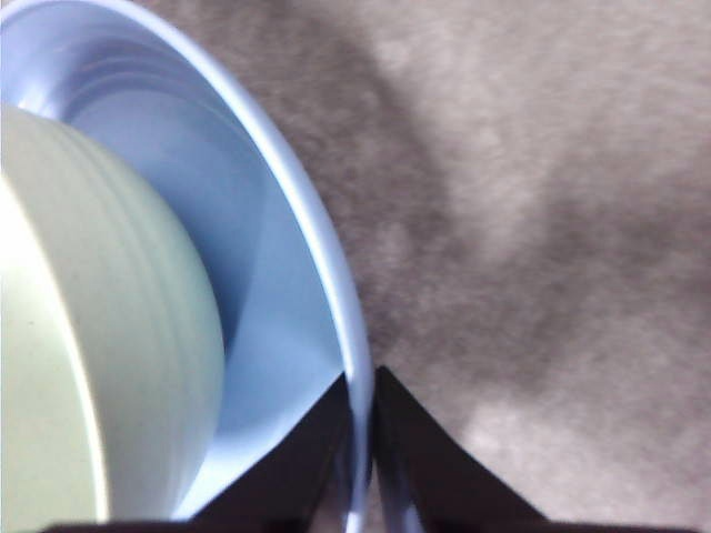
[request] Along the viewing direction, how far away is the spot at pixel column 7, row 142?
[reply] 93 millimeters.
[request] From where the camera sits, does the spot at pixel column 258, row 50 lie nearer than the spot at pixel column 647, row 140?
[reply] No.
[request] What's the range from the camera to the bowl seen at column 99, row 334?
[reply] 88 millimeters.
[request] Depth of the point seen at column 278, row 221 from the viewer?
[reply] 130 millimeters.
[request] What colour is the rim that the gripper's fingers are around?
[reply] The rim is light blue.
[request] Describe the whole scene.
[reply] A close-up view shows a rounded blue container with a pale, rounded object inside it, both cut off by the left edge. They are on a mottled grey-brown surface with soft shadows. Dark gripper fingers reach in from the bottom and meet at the container's rim.
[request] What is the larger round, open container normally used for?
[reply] Holding food or other items
